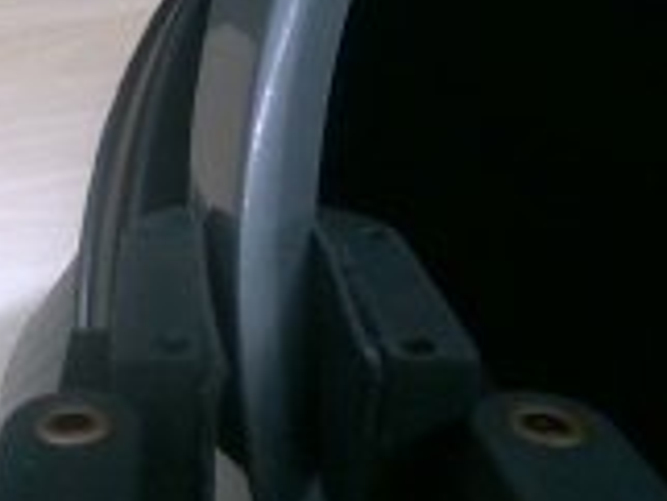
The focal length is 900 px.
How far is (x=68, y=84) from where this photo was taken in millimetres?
411

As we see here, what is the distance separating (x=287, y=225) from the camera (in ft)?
0.319

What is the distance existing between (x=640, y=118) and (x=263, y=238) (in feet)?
0.513

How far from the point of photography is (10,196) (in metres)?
0.384

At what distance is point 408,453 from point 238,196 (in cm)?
3.3

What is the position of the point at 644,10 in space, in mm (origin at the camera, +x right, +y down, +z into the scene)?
(68, -54, 217)

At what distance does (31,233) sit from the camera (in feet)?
1.265

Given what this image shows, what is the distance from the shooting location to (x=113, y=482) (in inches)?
2.47

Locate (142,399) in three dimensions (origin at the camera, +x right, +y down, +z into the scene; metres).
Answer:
(-0.016, 0.013, 0.076)

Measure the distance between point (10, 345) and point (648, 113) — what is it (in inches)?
10.42

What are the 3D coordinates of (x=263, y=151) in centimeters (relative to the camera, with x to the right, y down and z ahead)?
(-0.8, -1.1, 9.7)

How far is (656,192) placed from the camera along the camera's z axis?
0.234m

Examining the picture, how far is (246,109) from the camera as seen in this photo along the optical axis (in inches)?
3.85

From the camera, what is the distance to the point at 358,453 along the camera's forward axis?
0.270 ft

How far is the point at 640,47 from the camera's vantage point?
0.220 metres

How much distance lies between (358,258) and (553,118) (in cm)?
14.4
